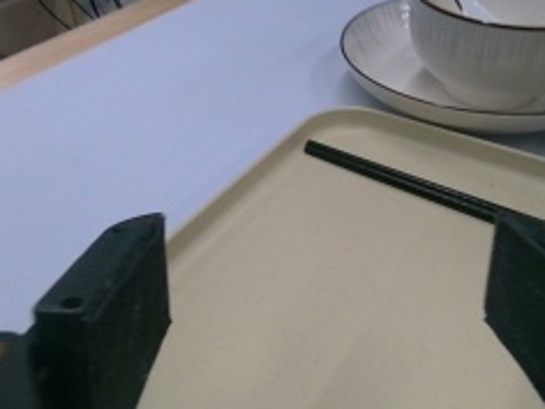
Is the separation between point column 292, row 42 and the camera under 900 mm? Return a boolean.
true
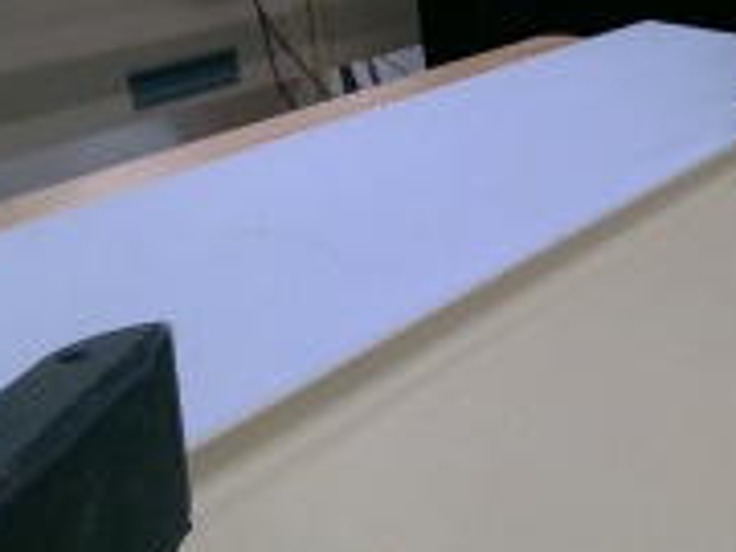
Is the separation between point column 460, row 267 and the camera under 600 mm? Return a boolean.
true
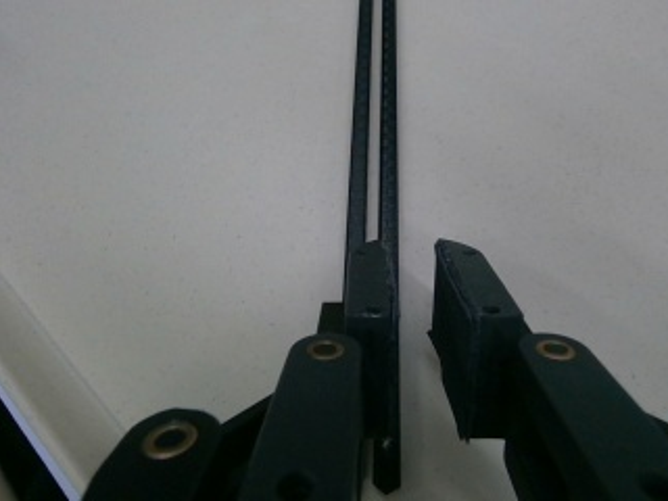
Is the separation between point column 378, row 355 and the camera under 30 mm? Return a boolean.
false
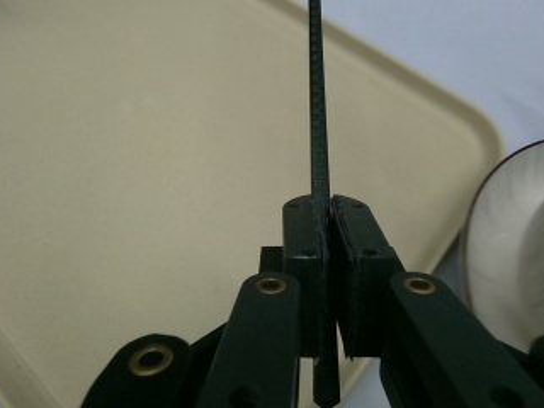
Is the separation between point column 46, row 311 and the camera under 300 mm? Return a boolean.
true
